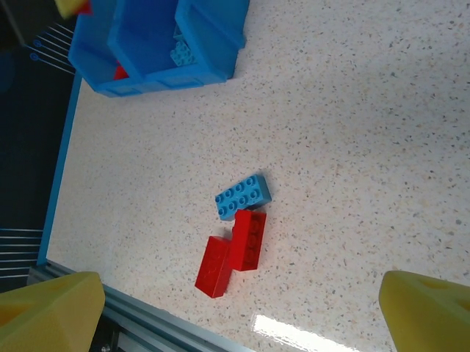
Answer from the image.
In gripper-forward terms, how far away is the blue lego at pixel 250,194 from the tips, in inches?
8.3 inches
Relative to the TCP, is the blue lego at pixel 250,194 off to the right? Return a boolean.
True
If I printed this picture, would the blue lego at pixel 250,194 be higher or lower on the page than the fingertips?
Higher
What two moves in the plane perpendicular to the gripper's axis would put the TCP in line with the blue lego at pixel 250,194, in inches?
Right 0.5 inches, down 3.3 inches
